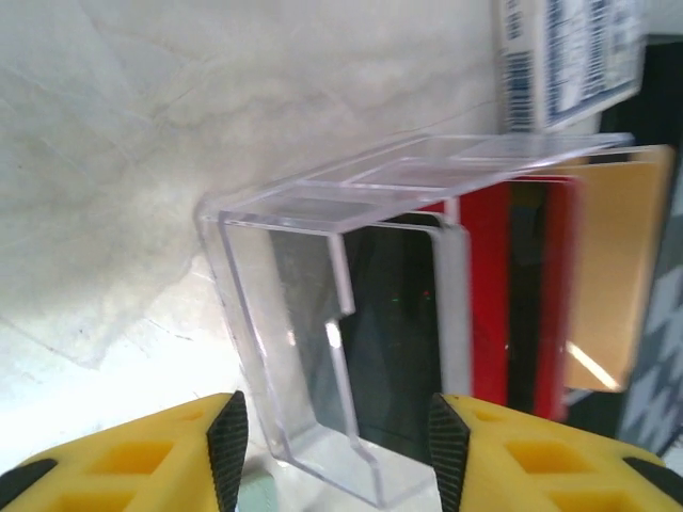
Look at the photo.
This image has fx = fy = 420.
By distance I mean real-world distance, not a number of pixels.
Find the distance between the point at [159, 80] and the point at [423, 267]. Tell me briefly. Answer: Best guess: 8.3 cm.
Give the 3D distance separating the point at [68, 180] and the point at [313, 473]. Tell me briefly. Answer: 14.4 cm or so.
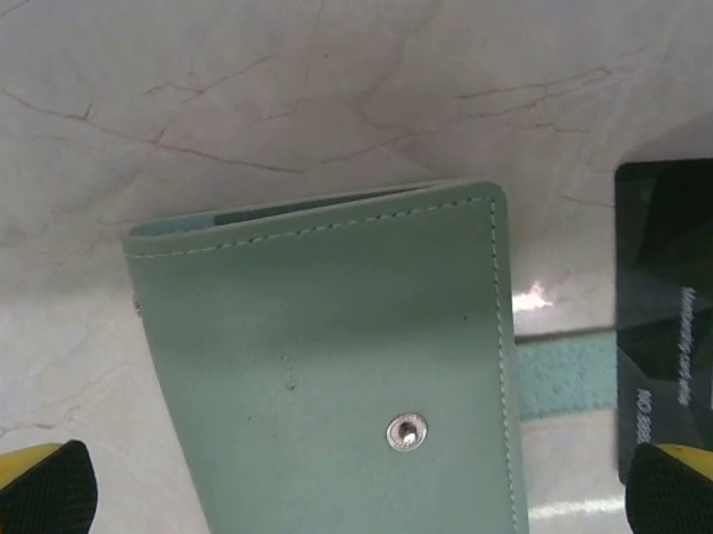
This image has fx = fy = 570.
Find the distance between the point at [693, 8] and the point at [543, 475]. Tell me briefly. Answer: Best guess: 11.5 cm.
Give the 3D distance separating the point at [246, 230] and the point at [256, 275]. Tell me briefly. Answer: 0.9 cm or so.
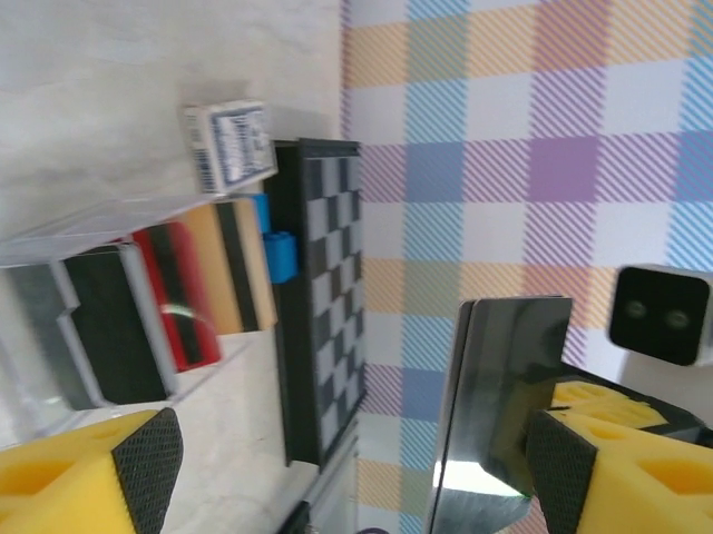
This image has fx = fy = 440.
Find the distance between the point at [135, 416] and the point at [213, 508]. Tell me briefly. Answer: Best guess: 33.9 cm.
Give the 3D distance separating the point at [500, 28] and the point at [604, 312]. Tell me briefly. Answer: 42.1 cm or so.
